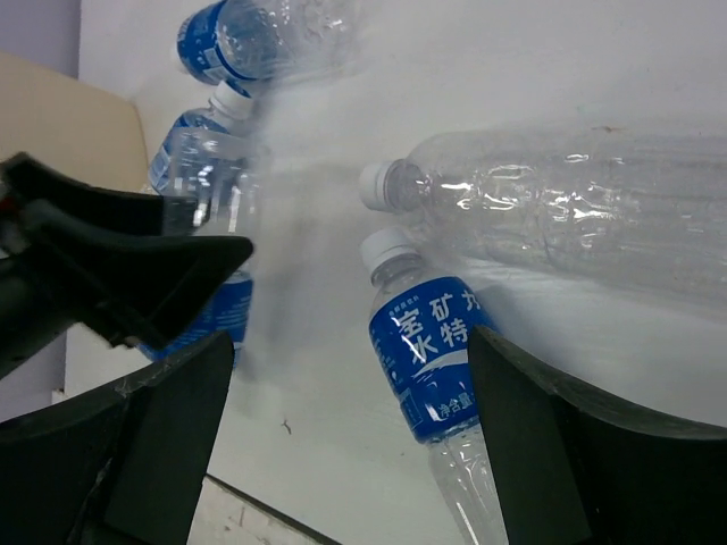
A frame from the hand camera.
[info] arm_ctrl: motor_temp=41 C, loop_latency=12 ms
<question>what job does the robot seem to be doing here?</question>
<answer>picking up plastic bottles</answer>
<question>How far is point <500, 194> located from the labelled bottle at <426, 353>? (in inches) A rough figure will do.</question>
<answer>The direct distance between point <500, 194> and the labelled bottle at <426, 353> works out to 4 inches.</answer>
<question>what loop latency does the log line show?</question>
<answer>the loop latency is 12 ms.</answer>
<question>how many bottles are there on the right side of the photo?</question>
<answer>there are two bottles on the right side.</answer>
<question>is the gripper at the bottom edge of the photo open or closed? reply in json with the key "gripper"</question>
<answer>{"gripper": "open"}</answer>
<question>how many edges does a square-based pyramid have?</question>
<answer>a square-based pyramid has eight edges.</answer>
